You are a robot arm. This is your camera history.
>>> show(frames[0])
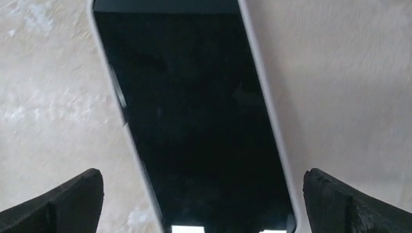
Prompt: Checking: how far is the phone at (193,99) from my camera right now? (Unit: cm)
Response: Roughly 17.2 cm from the viewpoint.

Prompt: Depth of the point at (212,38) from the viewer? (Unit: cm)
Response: 16.8 cm from the camera.

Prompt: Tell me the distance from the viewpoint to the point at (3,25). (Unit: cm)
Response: Roughly 19.0 cm from the viewpoint.

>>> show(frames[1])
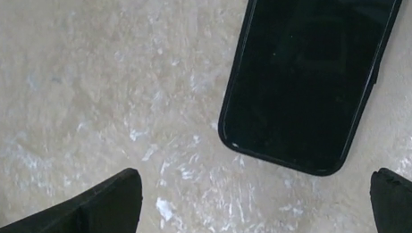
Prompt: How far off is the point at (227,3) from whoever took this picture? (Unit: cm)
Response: About 22.1 cm from the camera.

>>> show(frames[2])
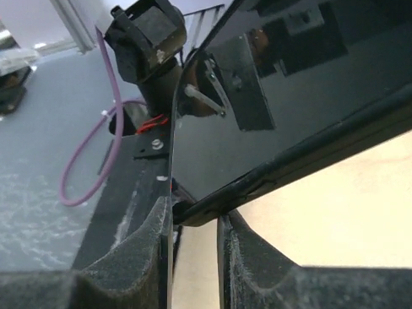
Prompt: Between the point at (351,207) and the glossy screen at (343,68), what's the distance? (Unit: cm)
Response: Best guess: 26.2 cm.

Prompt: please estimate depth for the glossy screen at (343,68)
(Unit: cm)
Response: Maybe 8.5 cm.

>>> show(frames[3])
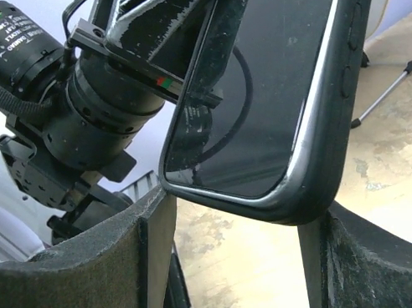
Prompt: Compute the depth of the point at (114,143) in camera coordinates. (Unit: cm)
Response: That's 24.8 cm.

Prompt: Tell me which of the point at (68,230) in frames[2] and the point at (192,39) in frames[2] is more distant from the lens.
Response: The point at (192,39) in frames[2] sits farther back.

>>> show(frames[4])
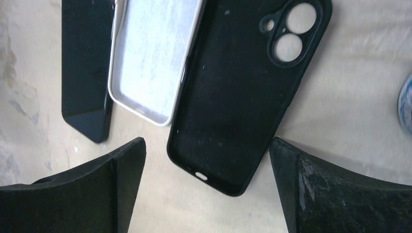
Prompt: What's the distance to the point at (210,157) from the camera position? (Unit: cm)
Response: About 17.5 cm from the camera.

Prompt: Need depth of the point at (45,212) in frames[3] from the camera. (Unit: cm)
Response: It's 38.0 cm away.

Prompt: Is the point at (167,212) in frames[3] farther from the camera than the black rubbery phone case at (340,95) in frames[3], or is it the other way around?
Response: The point at (167,212) in frames[3], I'd say.

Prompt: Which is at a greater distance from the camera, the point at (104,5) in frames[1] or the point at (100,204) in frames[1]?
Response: That's the point at (104,5) in frames[1].

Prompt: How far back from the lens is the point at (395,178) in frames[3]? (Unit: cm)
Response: The camera is 38.5 cm from the point at (395,178) in frames[3].

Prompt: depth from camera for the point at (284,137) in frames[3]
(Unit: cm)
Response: About 8.4 cm.

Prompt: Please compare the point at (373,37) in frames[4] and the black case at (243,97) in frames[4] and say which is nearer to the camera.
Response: The point at (373,37) in frames[4] is in front.

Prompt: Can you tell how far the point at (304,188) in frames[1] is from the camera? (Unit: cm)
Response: It's about 22.8 cm away.

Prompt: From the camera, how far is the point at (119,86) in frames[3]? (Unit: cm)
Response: Approximately 21.1 cm.

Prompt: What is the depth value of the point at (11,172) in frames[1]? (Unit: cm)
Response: Estimated at 28.5 cm.

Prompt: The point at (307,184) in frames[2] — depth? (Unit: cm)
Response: 35.5 cm.

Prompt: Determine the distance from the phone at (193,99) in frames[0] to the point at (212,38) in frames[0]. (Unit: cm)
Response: I get 3.1 cm.

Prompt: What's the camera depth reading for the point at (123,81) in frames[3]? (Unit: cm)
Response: Roughly 20.9 cm.

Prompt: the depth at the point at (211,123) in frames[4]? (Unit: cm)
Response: 16.6 cm or so.

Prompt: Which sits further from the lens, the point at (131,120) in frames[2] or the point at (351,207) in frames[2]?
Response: The point at (131,120) in frames[2], by depth.

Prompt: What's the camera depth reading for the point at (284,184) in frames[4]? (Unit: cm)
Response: The depth is 12.2 cm.

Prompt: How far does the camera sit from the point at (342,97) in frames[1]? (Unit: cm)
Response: 20.1 cm, roughly.

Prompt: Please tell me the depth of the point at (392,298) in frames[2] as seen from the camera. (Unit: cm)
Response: About 3.2 cm.

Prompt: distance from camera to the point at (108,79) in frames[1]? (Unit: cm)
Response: Maybe 25.1 cm.

